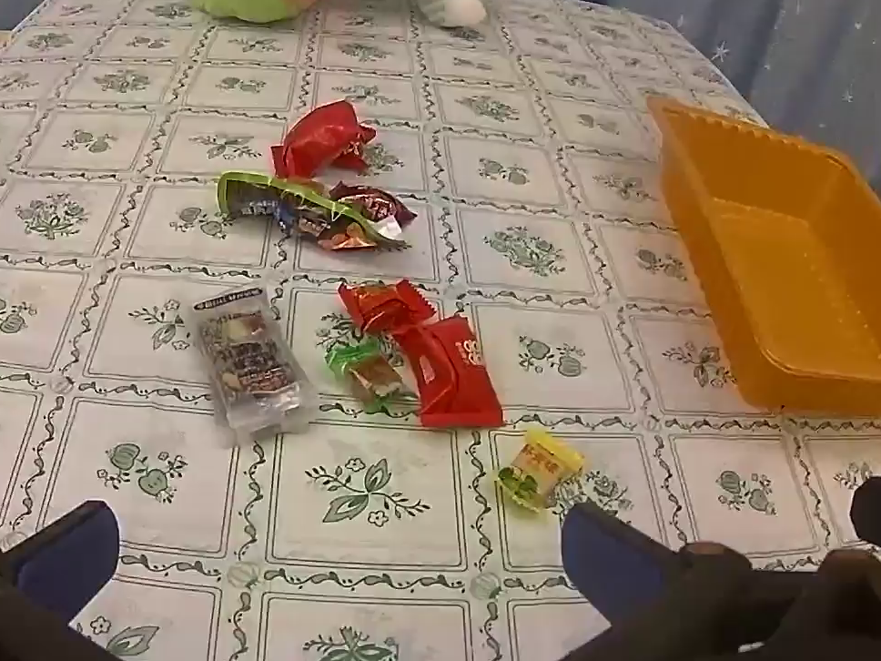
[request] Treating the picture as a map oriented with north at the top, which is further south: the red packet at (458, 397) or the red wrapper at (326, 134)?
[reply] the red packet
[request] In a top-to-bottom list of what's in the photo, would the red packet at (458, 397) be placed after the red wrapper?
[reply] yes
